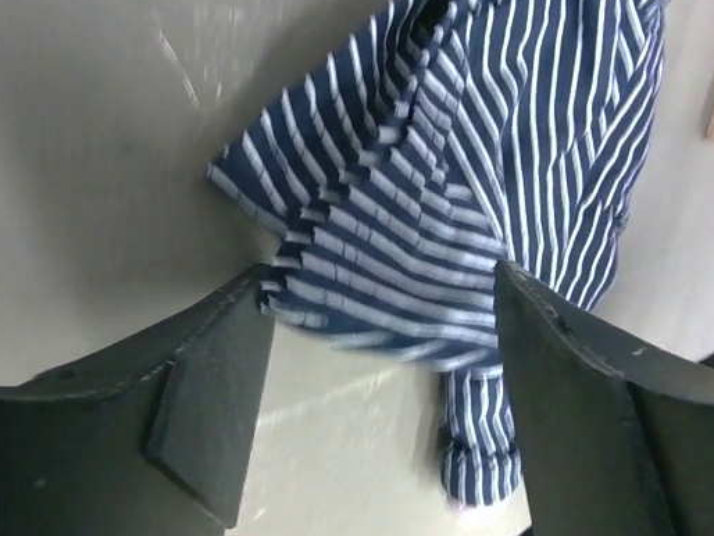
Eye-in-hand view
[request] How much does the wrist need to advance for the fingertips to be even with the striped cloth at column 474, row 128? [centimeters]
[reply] 4.2 centimeters
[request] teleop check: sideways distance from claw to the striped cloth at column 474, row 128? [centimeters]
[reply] 2.8 centimeters right
